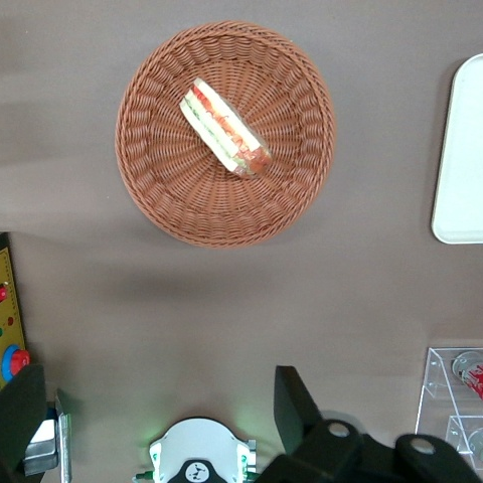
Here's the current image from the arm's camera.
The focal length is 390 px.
Question: How much does the wrist need to advance for the fingertips to be even with the basket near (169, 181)? In meters, please. Format: JSON
Answer: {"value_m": 0.442}

Question: Looking through the gripper camera, what's the vertical distance between the gripper's aim line and the basket? In meters, please. Format: JSON Positive means up.
Answer: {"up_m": 0.078}

